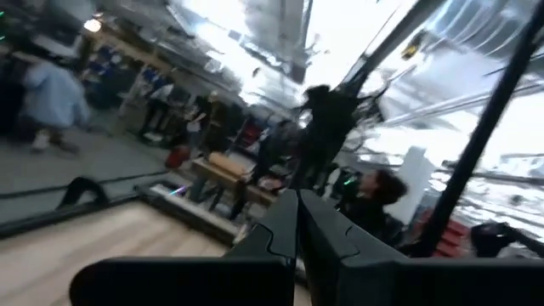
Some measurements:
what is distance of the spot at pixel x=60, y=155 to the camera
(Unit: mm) 2991
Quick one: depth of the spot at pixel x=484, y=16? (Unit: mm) 2039
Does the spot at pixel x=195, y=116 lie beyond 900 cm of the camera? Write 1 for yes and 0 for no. 0
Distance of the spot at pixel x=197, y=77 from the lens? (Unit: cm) 518.2
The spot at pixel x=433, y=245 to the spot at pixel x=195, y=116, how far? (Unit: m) 5.016
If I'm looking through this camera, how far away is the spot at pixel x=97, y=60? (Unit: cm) 437.4
